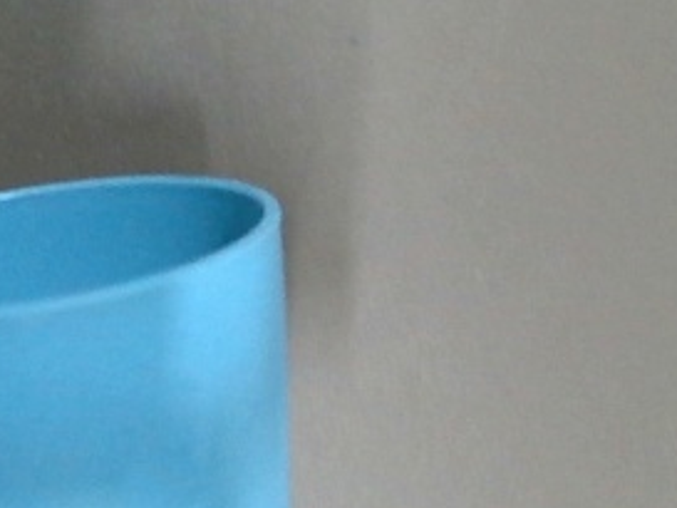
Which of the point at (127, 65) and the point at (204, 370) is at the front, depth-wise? the point at (204, 370)
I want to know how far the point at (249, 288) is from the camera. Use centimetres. Around 15.0 centimetres.
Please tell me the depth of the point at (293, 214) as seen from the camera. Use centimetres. Close to 19.7 centimetres.
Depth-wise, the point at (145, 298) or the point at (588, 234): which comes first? The point at (145, 298), it seems.
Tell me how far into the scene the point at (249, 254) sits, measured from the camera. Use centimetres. 14.9 centimetres, roughly.
